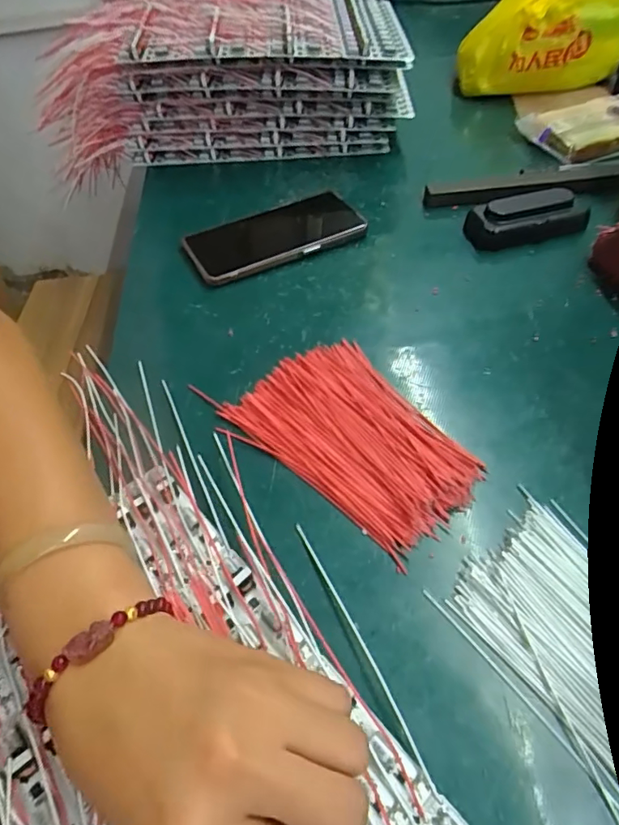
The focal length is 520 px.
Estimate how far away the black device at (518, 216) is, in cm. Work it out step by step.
Opposite edges: (463, 232), (590, 207)
Real size parallel to the image plane ≈ 12.0 cm
Size in pixels = √((590 - 463)² + (232 - 207)²) = 129 px
Distance = focal length · real size / size in pixels = 520 · 12.0 / 129 = 48.4 cm
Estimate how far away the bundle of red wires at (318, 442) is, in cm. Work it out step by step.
Opposite edges: (189, 386), (484, 473)
Real size parallel to the image plane ≈ 20.1 cm
Size in pixels = √((484 - 189)² + (473 - 386)²) = 308 px
Distance = focal length · real size / size in pixels = 520 · 20.1 / 308 = 33.9 cm
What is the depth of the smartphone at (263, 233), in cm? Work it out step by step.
Opposite edges: (192, 265), (356, 210)
Real size parallel to the image plane ≈ 16.4 cm
Size in pixels = √((356 - 192)² + (265 - 210)²) = 173 px
Distance = focal length · real size / size in pixels = 520 · 16.4 / 173 = 49.3 cm
